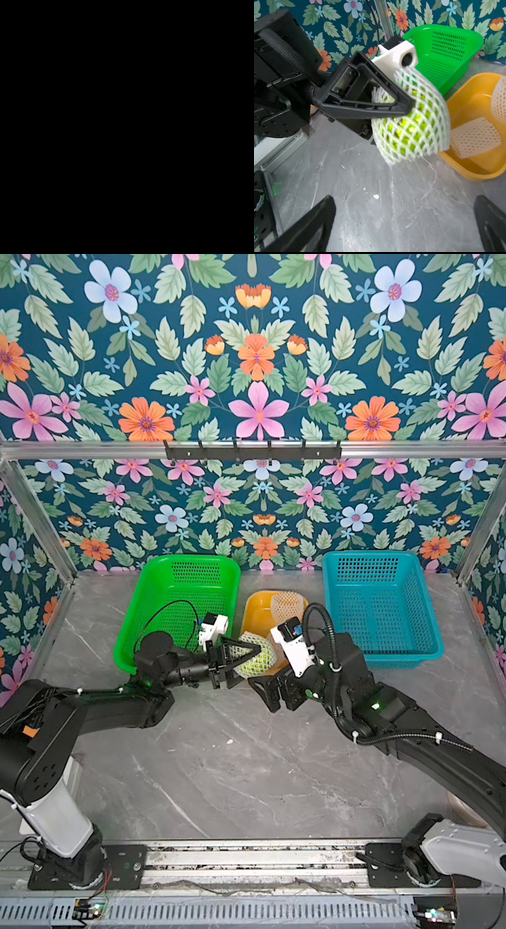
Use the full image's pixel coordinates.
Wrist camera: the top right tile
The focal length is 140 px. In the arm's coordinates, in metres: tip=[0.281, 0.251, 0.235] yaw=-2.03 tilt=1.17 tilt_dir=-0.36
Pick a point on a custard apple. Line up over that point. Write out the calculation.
Custard apple: pixel (410, 128)
Spot straight below the gripper: (427, 232)
Offset right in the image ≈ 0.009 m, ignoring height (the point only appears left of the landing spot because of the viewpoint)
Offset up in the image ≈ 0.054 m
Image right, in the arm's axes = (cos(yaw), sin(yaw)) = (cos(-2.03), sin(-2.03)) = (-0.443, -0.896)
Image up, in the arm's axes = (-sin(yaw), cos(yaw)) = (0.896, -0.443)
Move = offset right * image right + offset up * image up = 0.009 * (-0.443, -0.896) + 0.054 * (0.896, -0.443) = (0.044, -0.032) m
New position = tip + move = (0.281, 0.251) + (0.044, -0.032) = (0.325, 0.219) m
Length of the move = sqrt(0.044^2 + (-0.032)^2) = 0.054 m
Lined up before moving (within 0.02 m)? 0.054 >= 0.02, so no
